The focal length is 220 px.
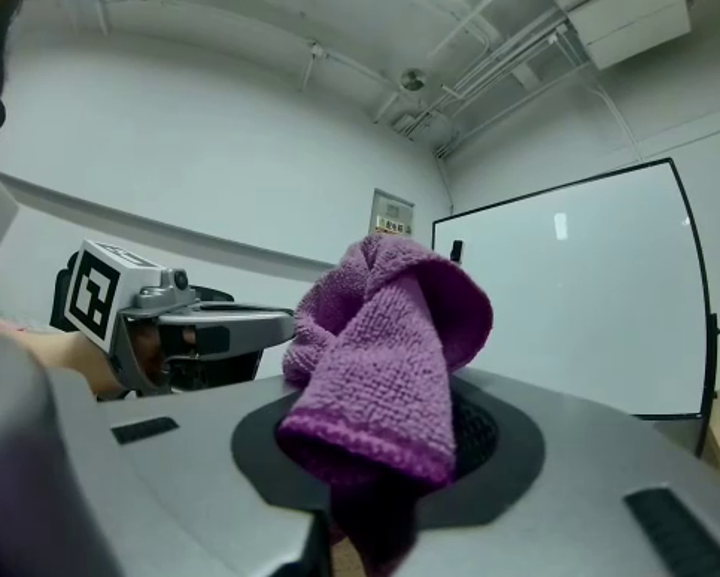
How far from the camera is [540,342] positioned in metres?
0.692

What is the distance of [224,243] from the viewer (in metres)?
1.448

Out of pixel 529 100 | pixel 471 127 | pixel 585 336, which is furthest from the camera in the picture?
pixel 471 127

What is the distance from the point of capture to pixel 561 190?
2.095ft

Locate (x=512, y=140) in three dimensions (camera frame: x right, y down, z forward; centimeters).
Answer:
(138.5, -133.5, 148.2)

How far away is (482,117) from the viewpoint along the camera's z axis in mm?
1711

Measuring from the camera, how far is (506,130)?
1522 millimetres

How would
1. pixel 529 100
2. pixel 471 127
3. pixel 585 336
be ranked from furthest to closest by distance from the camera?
1. pixel 471 127
2. pixel 529 100
3. pixel 585 336

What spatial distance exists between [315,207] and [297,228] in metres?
0.222

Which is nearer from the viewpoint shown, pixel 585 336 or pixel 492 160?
pixel 585 336

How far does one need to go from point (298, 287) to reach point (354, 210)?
2.498 ft

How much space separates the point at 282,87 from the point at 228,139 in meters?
0.743

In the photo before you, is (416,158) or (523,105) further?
(416,158)

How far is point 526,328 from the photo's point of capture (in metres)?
0.744

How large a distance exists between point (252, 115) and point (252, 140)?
251 mm

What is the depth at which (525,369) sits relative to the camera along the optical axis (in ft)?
2.384

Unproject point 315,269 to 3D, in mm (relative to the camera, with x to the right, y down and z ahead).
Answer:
(-351, -148, 1748)

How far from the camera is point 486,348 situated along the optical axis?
88.6cm

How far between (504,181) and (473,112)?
3.062ft

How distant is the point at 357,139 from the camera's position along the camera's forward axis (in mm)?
1807

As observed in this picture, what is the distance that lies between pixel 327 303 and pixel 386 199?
2065 mm

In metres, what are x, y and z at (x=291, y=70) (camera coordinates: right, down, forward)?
(-0.716, -1.957, 1.470)
